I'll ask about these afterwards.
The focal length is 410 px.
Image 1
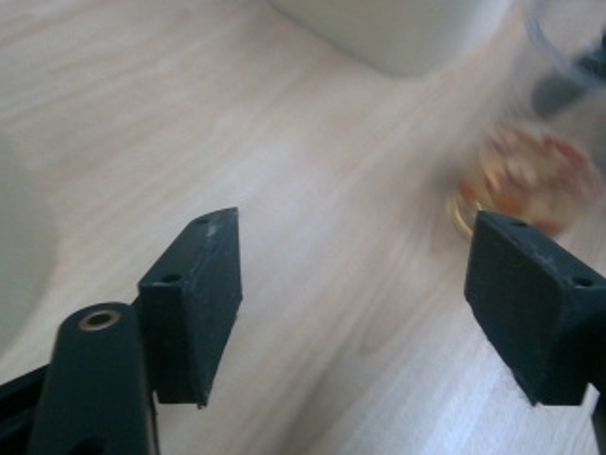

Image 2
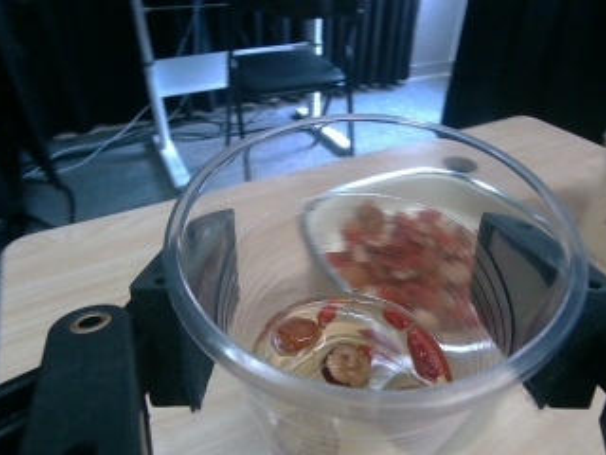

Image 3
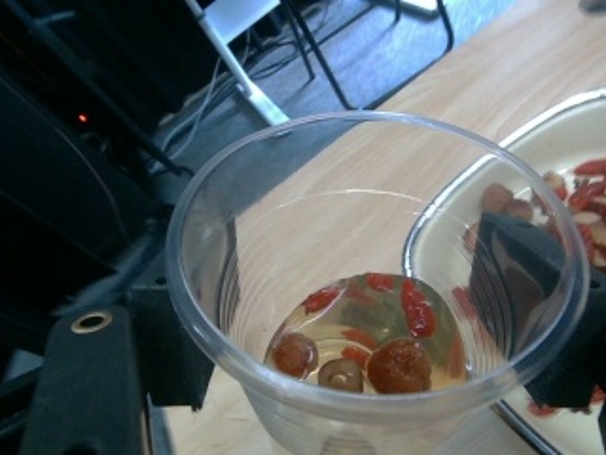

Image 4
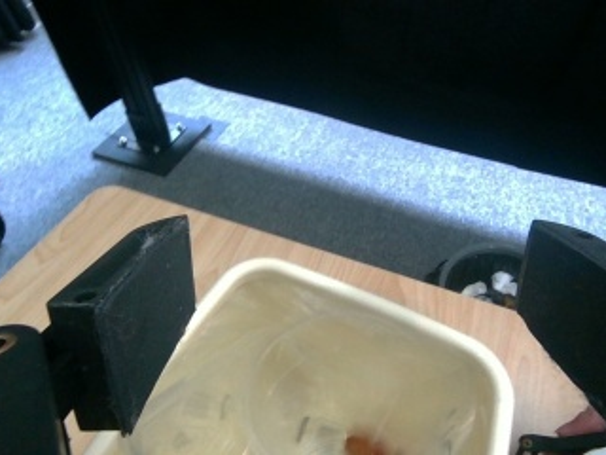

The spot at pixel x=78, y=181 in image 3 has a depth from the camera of 121.3 cm.
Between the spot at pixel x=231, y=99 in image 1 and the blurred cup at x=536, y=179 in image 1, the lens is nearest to the blurred cup at x=536, y=179 in image 1.
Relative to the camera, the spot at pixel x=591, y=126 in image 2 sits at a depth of 128.2 cm.
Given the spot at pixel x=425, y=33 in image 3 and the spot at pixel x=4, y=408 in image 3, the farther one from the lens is the spot at pixel x=425, y=33 in image 3.
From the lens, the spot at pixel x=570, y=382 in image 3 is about 7.5 cm away.
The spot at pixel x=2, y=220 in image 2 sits 134.4 cm from the camera.
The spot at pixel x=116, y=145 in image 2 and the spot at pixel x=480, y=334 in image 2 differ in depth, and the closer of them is the spot at pixel x=480, y=334 in image 2.
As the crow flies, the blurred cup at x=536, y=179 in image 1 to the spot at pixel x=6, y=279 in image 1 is 20.8 cm.
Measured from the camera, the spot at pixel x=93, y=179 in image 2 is 168.7 cm away.
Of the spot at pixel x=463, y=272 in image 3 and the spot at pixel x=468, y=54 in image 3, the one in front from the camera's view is the spot at pixel x=463, y=272 in image 3.
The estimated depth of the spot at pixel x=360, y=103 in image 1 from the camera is 24.0 cm.
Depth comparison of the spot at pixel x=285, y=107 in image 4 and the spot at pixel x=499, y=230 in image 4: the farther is the spot at pixel x=285, y=107 in image 4.
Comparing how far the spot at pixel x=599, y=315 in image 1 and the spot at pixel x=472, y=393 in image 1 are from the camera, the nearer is the spot at pixel x=599, y=315 in image 1.
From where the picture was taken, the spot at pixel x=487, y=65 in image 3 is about 39.9 cm away.
